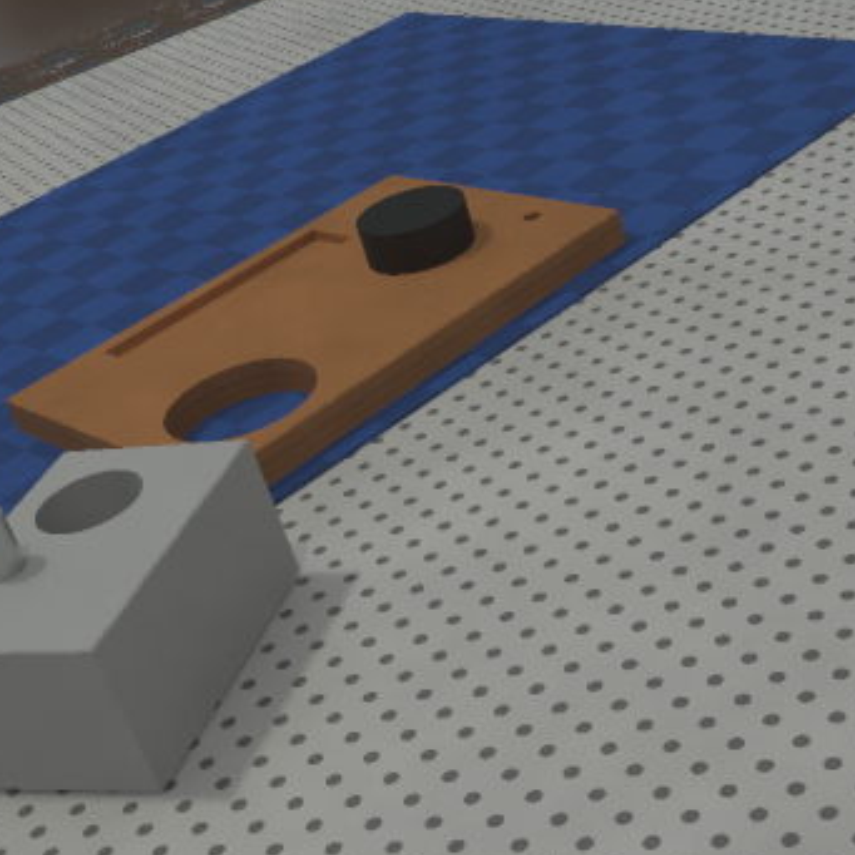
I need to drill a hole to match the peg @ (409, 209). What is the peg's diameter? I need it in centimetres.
3.4
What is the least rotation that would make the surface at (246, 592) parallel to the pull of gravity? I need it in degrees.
0
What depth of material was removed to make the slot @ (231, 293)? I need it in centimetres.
0.4
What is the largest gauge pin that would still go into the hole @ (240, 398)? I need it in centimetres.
4.3
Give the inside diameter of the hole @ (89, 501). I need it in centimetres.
2.4
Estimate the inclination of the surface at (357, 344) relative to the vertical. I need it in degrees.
90
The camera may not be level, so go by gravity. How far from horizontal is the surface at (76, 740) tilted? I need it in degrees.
90
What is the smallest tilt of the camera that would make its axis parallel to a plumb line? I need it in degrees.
62
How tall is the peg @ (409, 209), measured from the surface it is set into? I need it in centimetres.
1.3
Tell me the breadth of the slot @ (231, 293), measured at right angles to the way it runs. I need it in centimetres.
2.0
